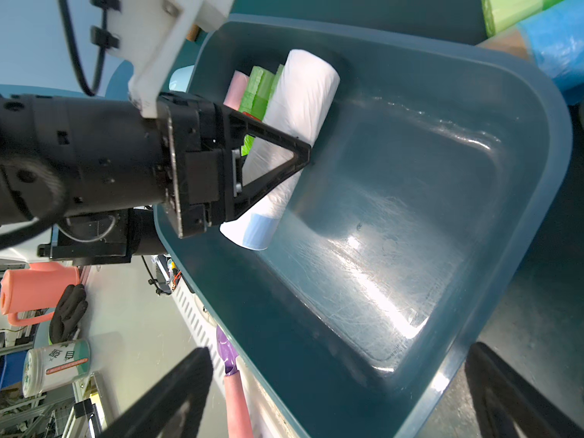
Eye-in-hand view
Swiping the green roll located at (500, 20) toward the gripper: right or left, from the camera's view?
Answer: left
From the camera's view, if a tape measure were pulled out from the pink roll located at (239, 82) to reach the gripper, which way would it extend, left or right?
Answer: right
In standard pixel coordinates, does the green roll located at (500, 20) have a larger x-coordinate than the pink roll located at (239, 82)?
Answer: yes
